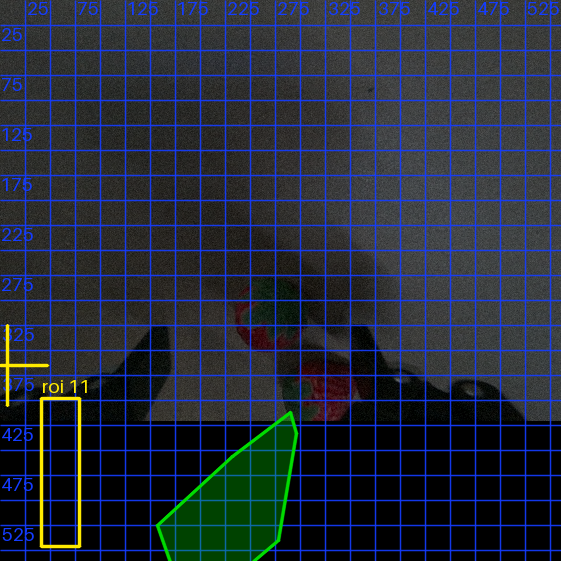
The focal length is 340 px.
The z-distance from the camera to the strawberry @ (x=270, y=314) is 139 millimeters.
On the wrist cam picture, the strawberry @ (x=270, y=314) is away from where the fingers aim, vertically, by 20 millimeters up.
